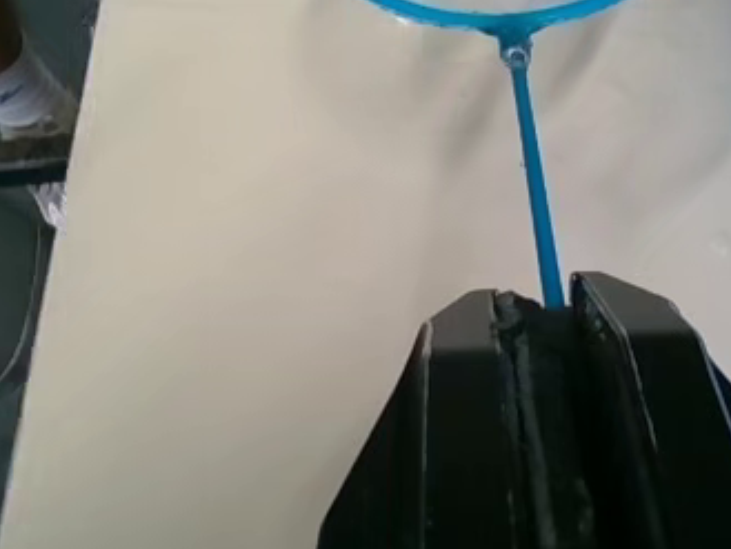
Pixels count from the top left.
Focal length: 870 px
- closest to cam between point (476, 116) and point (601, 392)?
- point (601, 392)
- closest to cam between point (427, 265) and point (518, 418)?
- point (518, 418)
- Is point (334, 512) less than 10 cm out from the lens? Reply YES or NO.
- YES
